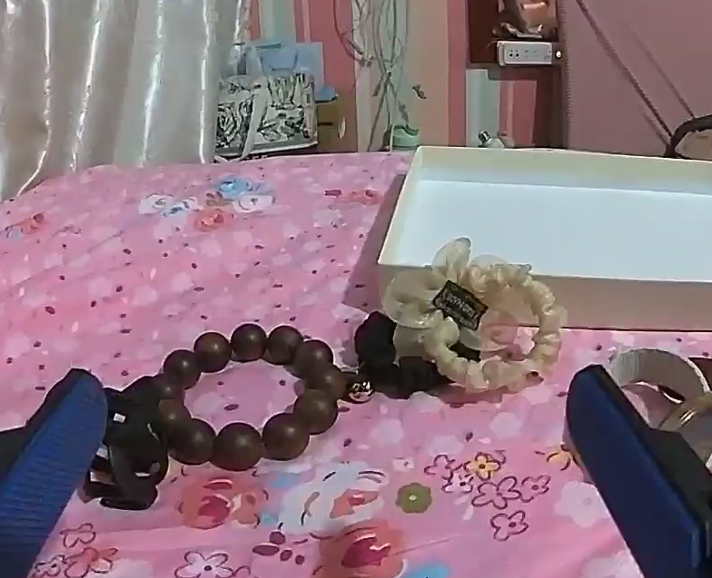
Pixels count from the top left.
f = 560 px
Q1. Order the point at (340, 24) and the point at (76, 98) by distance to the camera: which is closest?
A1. point at (76, 98)

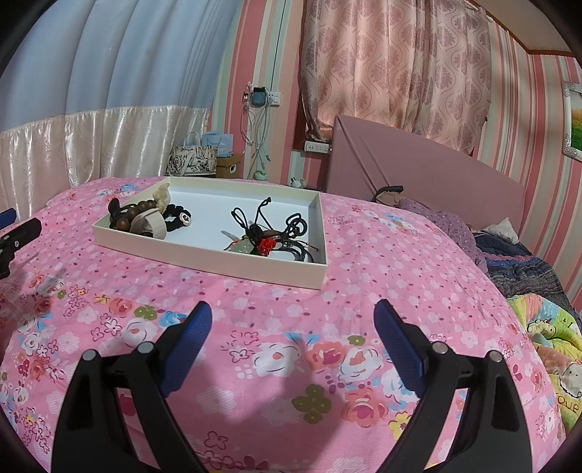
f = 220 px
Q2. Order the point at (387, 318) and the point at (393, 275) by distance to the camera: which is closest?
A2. point at (387, 318)

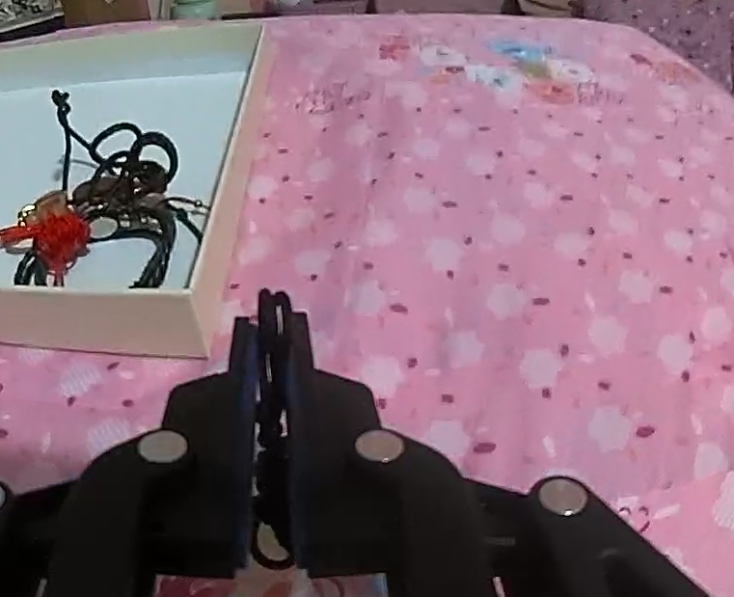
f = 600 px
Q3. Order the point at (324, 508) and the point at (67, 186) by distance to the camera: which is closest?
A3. point at (324, 508)

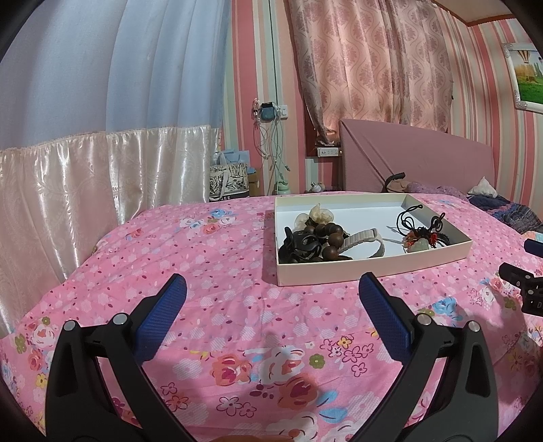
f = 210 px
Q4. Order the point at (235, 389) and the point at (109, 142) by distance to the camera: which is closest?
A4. point at (235, 389)

